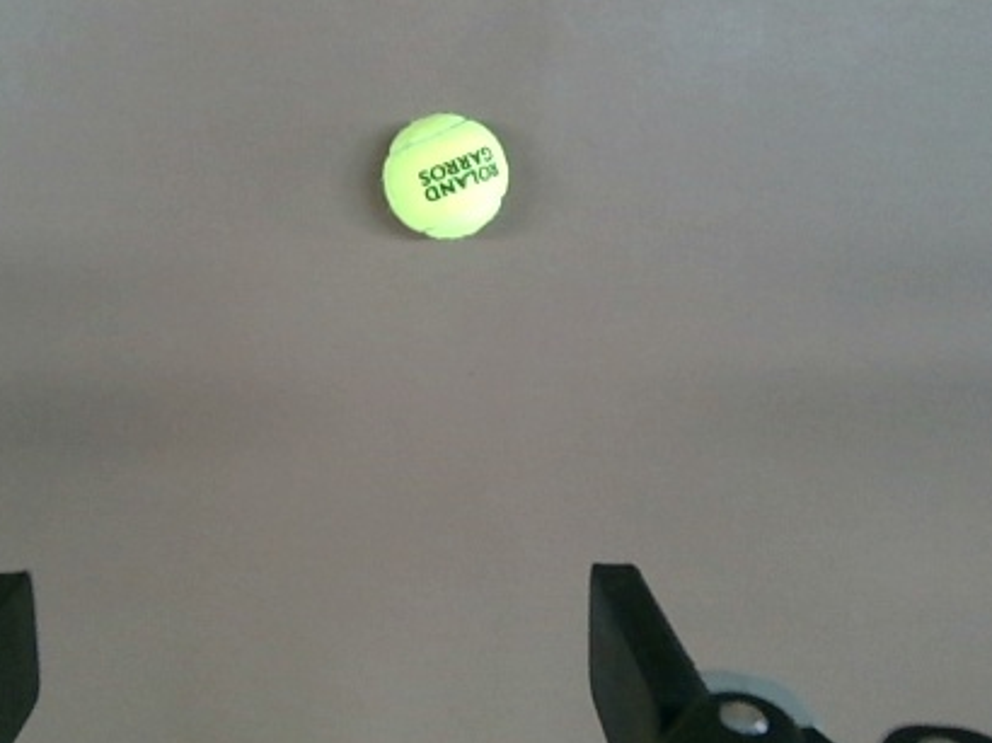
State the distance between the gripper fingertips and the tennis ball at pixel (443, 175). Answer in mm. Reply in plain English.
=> 342mm from the fingertips.
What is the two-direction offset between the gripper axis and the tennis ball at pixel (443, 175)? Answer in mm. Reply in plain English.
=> It's 44mm right and 65mm up.
